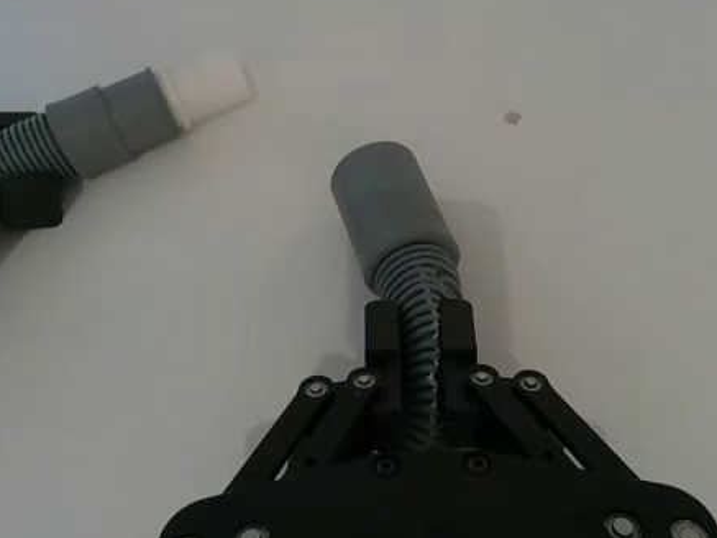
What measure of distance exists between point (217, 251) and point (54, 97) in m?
0.099

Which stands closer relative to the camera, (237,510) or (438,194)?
(237,510)

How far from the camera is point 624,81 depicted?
20.7 centimetres

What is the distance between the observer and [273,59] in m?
0.231

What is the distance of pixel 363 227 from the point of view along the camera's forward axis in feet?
0.591

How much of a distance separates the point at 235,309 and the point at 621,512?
4.54 inches

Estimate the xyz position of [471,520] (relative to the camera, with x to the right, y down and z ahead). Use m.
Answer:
(0.018, 0.040, 0.103)

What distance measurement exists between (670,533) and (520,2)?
19.2cm

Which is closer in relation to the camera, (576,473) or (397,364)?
(576,473)

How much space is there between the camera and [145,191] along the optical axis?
0.209 metres

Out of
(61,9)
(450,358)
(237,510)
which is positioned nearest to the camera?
(237,510)

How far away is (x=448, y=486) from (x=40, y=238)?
0.156 metres

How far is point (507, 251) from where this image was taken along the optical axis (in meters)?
0.181

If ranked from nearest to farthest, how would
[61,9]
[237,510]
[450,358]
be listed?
1. [237,510]
2. [450,358]
3. [61,9]

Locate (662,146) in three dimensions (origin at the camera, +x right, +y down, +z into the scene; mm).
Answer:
(93, -38, 192)

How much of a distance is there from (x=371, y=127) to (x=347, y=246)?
0.150 feet

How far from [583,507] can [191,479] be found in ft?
0.324

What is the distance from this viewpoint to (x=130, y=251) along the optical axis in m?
0.198

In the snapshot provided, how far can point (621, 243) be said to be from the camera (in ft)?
0.581

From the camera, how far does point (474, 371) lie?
0.152 metres

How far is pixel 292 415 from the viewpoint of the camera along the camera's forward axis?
146 millimetres

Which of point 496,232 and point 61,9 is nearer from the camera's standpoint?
point 496,232

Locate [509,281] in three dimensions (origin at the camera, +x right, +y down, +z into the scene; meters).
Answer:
(0.042, 0.003, 0.176)
